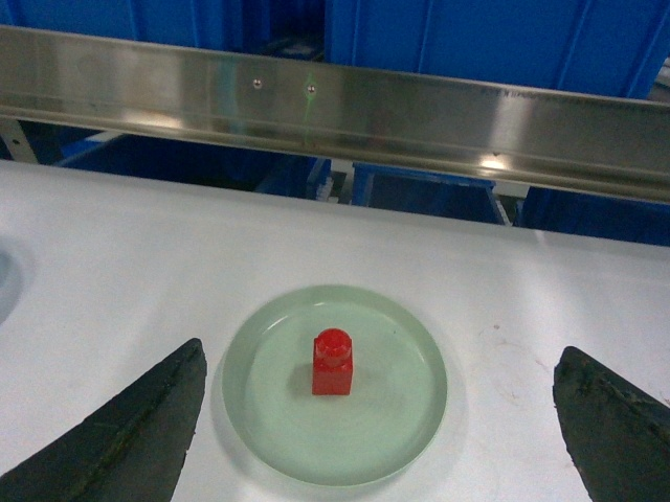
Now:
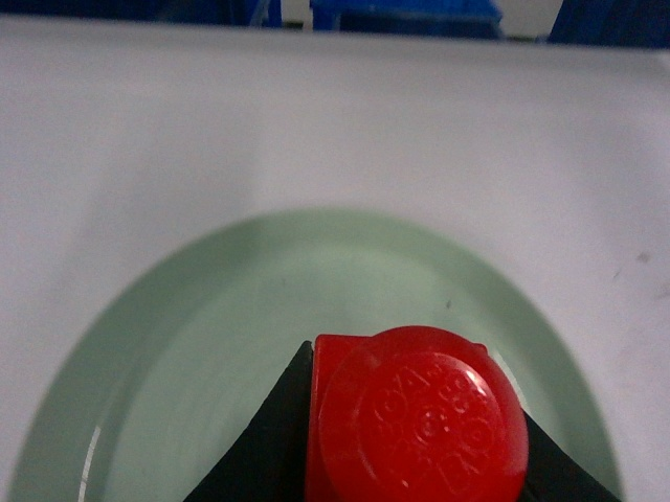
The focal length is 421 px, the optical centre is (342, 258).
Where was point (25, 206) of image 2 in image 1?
[208, 275]
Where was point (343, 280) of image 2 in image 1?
[349, 319]
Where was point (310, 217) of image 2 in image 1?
[337, 290]
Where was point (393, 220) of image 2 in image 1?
[373, 295]
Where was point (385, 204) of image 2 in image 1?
[373, 290]
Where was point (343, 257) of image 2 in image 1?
[350, 310]
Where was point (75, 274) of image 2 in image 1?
[231, 305]
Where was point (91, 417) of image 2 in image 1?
[243, 355]
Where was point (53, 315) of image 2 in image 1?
[222, 320]
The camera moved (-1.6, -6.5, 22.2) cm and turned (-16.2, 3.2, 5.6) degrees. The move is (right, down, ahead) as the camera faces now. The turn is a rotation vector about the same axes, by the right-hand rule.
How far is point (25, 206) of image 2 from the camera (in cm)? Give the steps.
Match in image 1: (208, 275)
Lens distortion: small
Corrected for the turn = (208, 275) rotated by (16.2, -3.2, -5.6) degrees = (174, 168)
Shift in x = 174 − 25 = 149 px
Pixels from centre = 174 − 342 = -168 px
Depth = (focal length × move right − pixels from centre × move ahead) / shift = (421 × (-1.6) − (-168) × 22.2) / 149 = (-673.6 − (-3729.6)) / 149 = 3056 / 149 = 20.5 cm
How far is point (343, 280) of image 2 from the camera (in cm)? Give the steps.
Match in image 1: (349, 319)
Lens distortion: small
Corrected for the turn = (349, 319) rotated by (16.2, -3.2, -5.6) degrees = (325, 200)
Shift in y = 200 − 280 = -80 px
Pixels from centre = 200 − 258 = -58 px
Depth = (focal length × move down − pixels from centre × move ahead) / shift = (421 × (-6.5) − (-58) × 22.2) / (-80) = (-2736.5 − (-1287.6)) / (-80) = -1448.9 / (-80) = 18.1 cm
